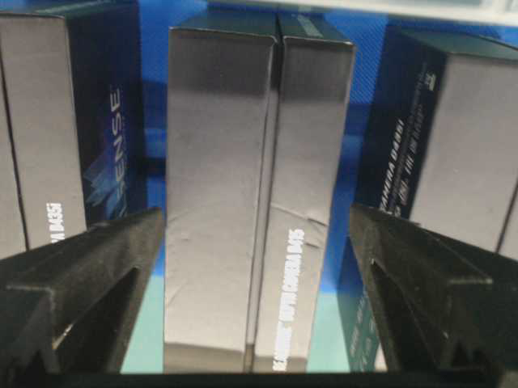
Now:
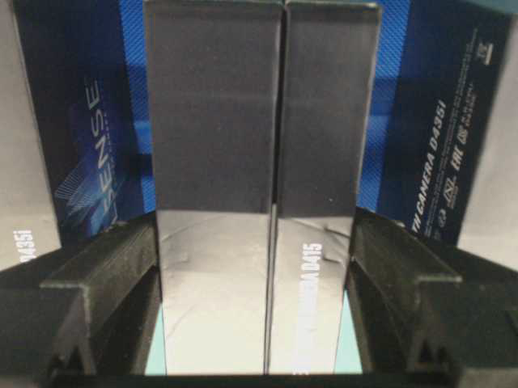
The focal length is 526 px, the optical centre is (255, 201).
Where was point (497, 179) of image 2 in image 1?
[437, 180]
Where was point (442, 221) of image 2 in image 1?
[396, 216]
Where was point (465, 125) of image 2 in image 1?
[416, 138]
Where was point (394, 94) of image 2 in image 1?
[368, 117]
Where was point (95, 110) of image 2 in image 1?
[116, 113]
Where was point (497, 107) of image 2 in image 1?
[437, 123]
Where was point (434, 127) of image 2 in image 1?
[394, 141]
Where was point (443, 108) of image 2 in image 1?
[401, 126]
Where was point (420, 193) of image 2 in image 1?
[383, 196]
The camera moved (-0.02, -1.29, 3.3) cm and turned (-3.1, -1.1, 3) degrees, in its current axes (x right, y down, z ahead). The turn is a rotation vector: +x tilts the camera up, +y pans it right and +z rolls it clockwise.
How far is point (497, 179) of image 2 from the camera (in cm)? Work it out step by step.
Same point in image 1: (437, 180)
Lens distortion: small
With the camera's turn undone = (437, 180) rotated by (3.1, 1.1, -3) degrees = (447, 141)
Shift in x = 447 − 497 = -50 px
Pixels from centre = 447 − 255 = 192 px
Depth = (focal length × move right − pixels from centre × move ahead) / shift = (526 × (-0.02) − 192 × 3.3) / (-50) = (-10.52 − 633.6) / (-50) = -644.12 / (-50) = 12.9 cm
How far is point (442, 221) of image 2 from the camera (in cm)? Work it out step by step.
Same point in image 1: (396, 216)
Lens distortion: small
With the camera's turn undone = (396, 216) rotated by (3.1, 1.1, -3) degrees = (407, 180)
Shift in y = 180 − 221 = -41 px
Pixels from centre = 180 − 201 = -21 px
Depth = (focal length × move down − pixels from centre × move ahead) / shift = (526 × (-1.29) − (-21) × 3.3) / (-41) = (-678.54 − (-69.3)) / (-41) = -609.24 / (-41) = 14.9 cm
